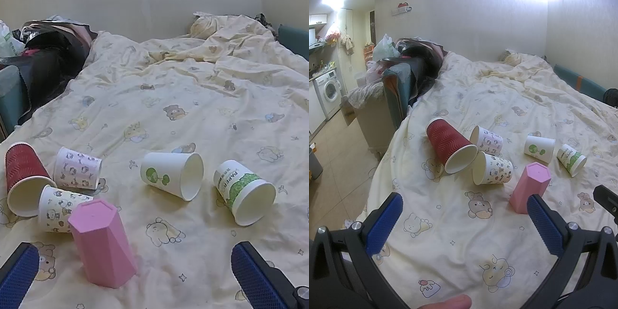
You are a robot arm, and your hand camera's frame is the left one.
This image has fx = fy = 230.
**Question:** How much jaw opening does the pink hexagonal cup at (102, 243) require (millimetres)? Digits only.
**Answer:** 55

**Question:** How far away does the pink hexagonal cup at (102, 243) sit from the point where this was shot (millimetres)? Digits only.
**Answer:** 226

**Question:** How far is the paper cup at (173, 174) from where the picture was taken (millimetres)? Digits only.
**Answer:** 325

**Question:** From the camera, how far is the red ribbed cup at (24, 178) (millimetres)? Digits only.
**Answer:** 326

